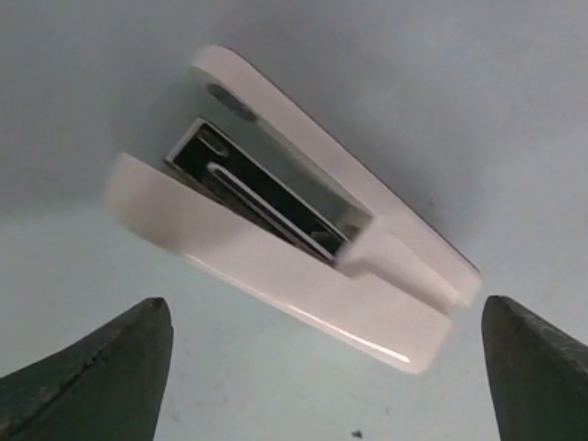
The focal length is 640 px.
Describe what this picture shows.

A pale pink and black stapler lies open on its side on a plain grey surface, with two dark gripper fingers at the lower corners.

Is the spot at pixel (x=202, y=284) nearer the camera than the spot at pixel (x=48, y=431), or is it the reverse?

the spot at pixel (x=48, y=431)

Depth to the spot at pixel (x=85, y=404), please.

100 millimetres

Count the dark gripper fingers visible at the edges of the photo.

Two fingers

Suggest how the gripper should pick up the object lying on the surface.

Grip across its narrow body

